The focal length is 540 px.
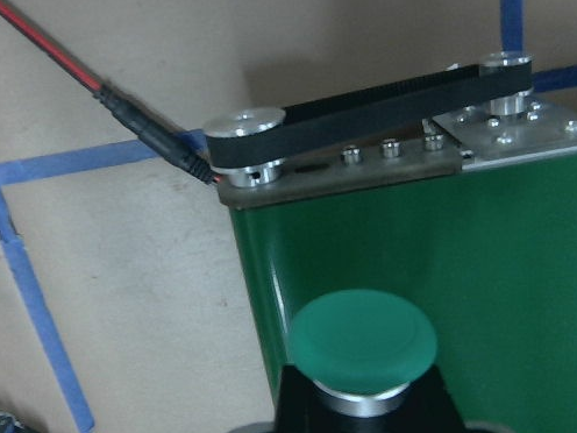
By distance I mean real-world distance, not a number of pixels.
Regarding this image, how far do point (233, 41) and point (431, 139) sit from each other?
96mm

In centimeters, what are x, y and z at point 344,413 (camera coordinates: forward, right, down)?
(13.6, 1.4, 5.0)

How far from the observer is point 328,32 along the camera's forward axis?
226mm

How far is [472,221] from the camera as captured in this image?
7.29 inches

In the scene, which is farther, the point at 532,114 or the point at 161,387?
the point at 161,387

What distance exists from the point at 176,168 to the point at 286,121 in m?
0.09

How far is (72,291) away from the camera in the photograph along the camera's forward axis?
0.27m

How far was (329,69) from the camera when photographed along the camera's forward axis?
0.23 meters

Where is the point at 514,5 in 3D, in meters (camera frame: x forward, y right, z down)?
(0.225, 0.097, -0.091)

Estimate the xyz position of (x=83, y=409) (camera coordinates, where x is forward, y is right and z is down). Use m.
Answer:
(0.299, -0.110, 0.104)

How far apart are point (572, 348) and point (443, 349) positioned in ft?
0.17

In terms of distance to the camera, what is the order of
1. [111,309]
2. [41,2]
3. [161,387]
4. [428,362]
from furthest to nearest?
[161,387], [111,309], [41,2], [428,362]

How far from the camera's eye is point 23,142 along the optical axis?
239 mm

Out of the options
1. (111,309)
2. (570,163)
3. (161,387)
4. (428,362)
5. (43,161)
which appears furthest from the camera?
(161,387)

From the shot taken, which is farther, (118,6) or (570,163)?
(118,6)

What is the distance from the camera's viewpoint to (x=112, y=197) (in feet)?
0.82

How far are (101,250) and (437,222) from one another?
0.16 meters

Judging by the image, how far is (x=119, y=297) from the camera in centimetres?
27.2

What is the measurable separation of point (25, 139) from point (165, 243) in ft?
0.25

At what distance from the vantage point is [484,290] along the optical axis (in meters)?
0.20

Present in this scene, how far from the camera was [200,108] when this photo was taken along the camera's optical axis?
236mm

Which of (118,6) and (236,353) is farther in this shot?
(236,353)

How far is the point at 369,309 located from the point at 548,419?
0.13m
